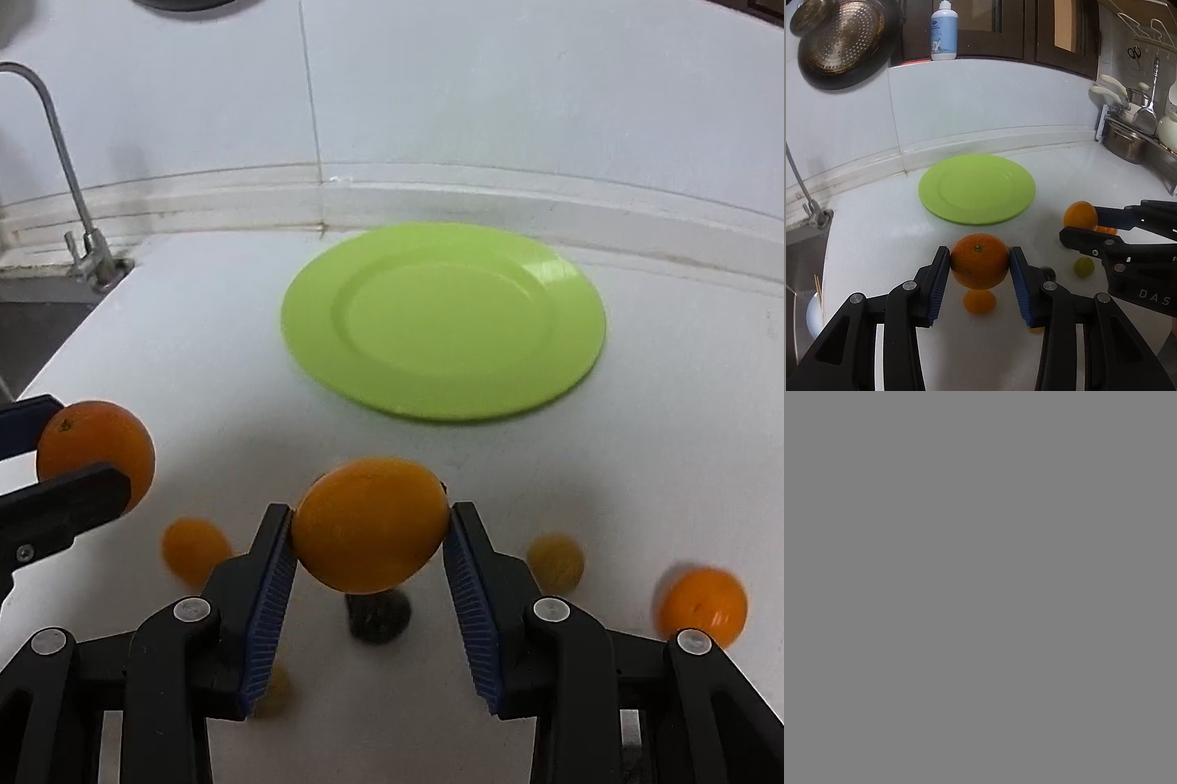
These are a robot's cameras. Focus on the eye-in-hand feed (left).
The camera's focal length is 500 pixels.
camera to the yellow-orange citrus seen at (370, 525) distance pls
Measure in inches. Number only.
4.1
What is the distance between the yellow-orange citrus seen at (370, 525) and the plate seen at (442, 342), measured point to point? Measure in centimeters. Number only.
22.8
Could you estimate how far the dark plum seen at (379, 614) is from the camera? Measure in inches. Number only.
7.1
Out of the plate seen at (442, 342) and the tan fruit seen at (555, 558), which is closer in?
tan fruit
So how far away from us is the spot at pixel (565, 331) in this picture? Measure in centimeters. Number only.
31.1
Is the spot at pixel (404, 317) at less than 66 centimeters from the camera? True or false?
True.
